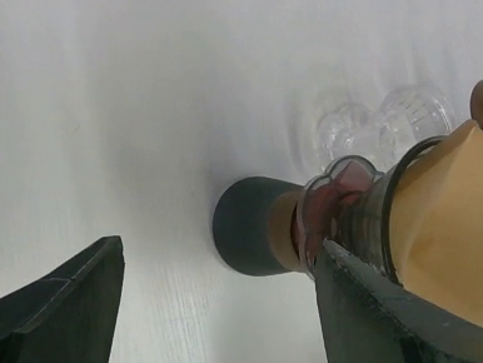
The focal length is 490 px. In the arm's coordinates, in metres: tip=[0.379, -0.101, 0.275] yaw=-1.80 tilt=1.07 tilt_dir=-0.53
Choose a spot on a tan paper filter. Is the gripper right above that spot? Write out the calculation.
Tan paper filter: at (474, 205)
Spot straight below the gripper: (63, 252)
Offset right in the image ≈ 0.154 m
Offset up in the image ≈ 0.023 m
Image right, in the arm's axes = (cos(yaw), sin(yaw)) = (cos(-1.80), sin(-1.80)) = (-0.227, -0.974)
Image up, in the arm's axes = (-sin(yaw), cos(yaw)) = (0.974, -0.227)
Move = offset right · image right + offset up · image up = 0.154 · (-0.227, -0.974) + 0.023 · (0.974, -0.227) = (-0.013, -0.155) m
New position = tip + move = (0.379, -0.101) + (-0.013, -0.155) = (0.366, -0.256) m
Length of the move = √((-0.013)² + (-0.155)²) = 0.156 m
Lined up (within 0.02 m)? 0.156 ≥ 0.02, so no
